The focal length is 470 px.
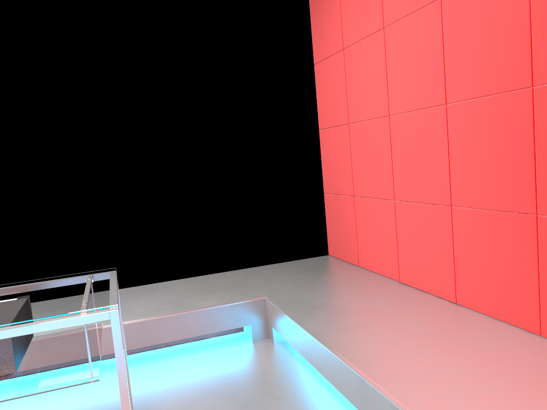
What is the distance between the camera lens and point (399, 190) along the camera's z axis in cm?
276

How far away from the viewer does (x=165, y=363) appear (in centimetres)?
259

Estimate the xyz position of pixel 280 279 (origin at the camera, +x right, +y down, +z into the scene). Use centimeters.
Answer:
(5, 50, 319)

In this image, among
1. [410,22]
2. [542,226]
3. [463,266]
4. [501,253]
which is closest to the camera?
[542,226]

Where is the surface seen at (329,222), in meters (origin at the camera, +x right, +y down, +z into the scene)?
(0.44, 0.14, 3.73)

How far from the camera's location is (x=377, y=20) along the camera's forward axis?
2.78m

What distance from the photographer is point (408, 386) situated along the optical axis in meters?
1.62

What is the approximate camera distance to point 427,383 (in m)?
1.63

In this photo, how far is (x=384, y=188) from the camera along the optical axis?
2.91 m

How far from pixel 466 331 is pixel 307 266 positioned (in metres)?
1.55

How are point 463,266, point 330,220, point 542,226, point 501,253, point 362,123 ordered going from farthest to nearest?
point 330,220 → point 362,123 → point 463,266 → point 501,253 → point 542,226

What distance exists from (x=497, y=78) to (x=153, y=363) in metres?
2.22

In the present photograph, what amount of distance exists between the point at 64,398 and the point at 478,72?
8.03 feet

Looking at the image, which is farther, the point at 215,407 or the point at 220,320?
the point at 220,320

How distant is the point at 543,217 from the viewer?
1851 mm

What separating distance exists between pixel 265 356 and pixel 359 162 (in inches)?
55.1

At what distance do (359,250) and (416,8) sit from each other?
1.60 metres

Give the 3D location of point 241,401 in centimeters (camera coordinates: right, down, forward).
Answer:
(-14, 88, 211)

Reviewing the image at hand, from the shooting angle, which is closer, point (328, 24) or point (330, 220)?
point (328, 24)

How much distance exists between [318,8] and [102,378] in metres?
2.83

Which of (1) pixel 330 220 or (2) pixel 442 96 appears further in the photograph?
(1) pixel 330 220

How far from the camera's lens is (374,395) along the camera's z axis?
1.64 m

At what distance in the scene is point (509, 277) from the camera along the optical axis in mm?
2047
